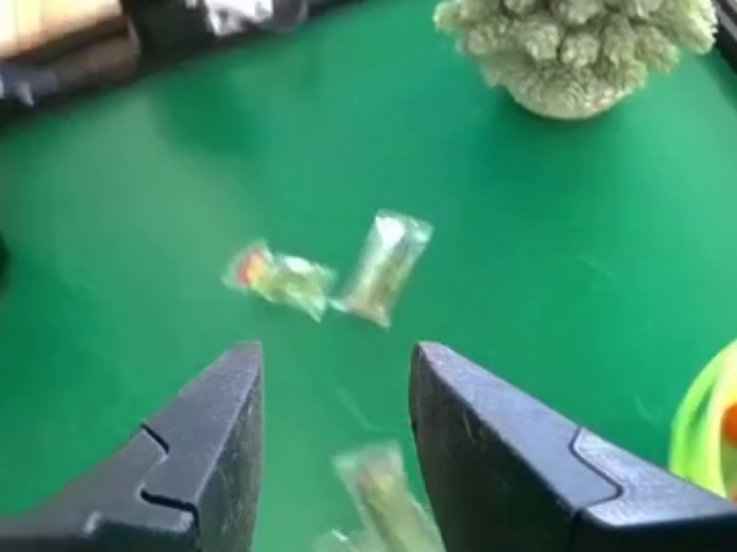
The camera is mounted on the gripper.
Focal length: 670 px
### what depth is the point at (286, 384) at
About 42 centimeters

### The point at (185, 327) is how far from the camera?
About 44 centimeters

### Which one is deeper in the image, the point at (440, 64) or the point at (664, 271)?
The point at (440, 64)

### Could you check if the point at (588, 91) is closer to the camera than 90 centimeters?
Yep

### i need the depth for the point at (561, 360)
About 41 centimeters

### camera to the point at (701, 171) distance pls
About 45 centimeters

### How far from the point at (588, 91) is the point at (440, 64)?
About 13 centimeters

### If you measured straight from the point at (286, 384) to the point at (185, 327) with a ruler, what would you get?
About 8 centimeters

